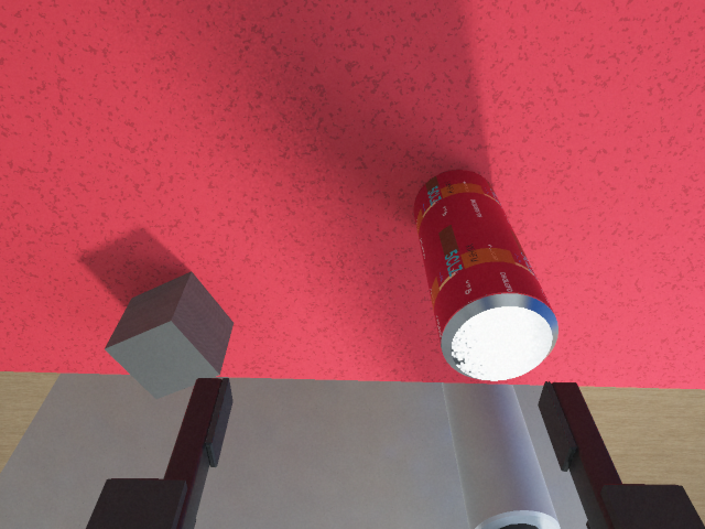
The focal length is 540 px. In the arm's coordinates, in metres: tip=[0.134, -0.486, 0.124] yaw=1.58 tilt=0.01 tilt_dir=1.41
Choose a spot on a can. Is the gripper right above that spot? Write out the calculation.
Can: at (480, 280)
Where the gripper would land: (366, 128)
Offset right in the image ≈ 0.049 m
Offset up in the image ≈ -0.025 m
Image right, in the arm's axes = (cos(yaw), sin(yaw)) = (cos(1.58), sin(1.58)) = (-0.009, 1.000)
Image up, in the arm's axes = (-sin(yaw), cos(yaw)) = (-1.000, -0.009)
Move = offset right · image right + offset up · image up = 0.049 · (-0.009, 1.000) + (-0.025) · (-1.000, -0.009) = (0.025, 0.049) m
New position = tip + move = (0.134, -0.486) + (0.025, 0.049) = (0.159, -0.437) m
Length of the move = √(0.025² + 0.049²) = 0.055 m
Lined up (within 0.02 m)? 0.055 ≥ 0.02, so no
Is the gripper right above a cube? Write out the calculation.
Cube: at (172, 336)
Where the gripper would land: (366, 128)
Offset right in the image ≈ -0.123 m
Offset up in the image ≈ -0.118 m
Image right, in the arm's axes = (cos(yaw), sin(yaw)) = (cos(1.58), sin(1.58)) = (-0.009, 1.000)
Image up, in the arm's axes = (-sin(yaw), cos(yaw)) = (-1.000, -0.009)
Move = offset right · image right + offset up · image up = -0.123 · (-0.009, 1.000) + (-0.118) · (-1.000, -0.009) = (0.119, -0.122) m
New position = tip + move = (0.134, -0.486) + (0.119, -0.122) = (0.253, -0.608) m
Length of the move = √(0.119² + (-0.122)²) = 0.170 m
Lined up (within 0.02 m)? 0.170 ≥ 0.02, so no
